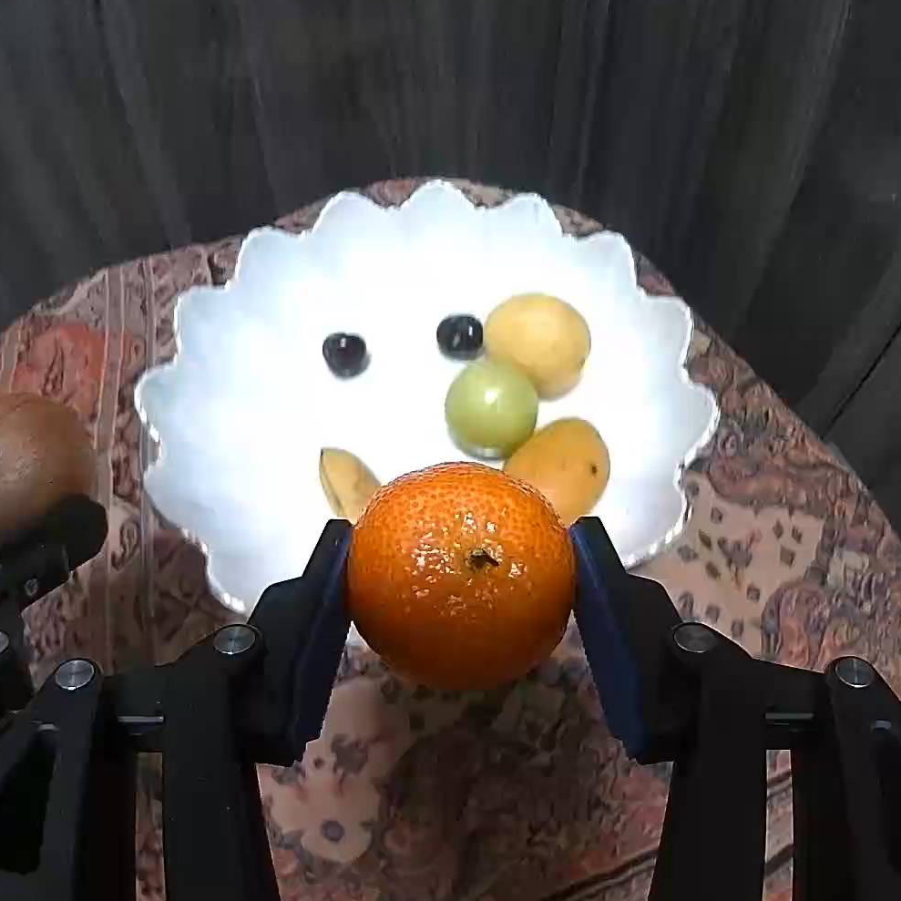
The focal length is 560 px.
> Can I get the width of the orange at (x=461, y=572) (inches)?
That'd be about 1.7 inches.
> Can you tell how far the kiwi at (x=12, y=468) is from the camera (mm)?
About 114 millimetres.
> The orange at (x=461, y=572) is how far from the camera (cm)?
9.5 centimetres, roughly.
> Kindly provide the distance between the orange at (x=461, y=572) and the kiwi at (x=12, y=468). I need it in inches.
That's roughly 4.8 inches.
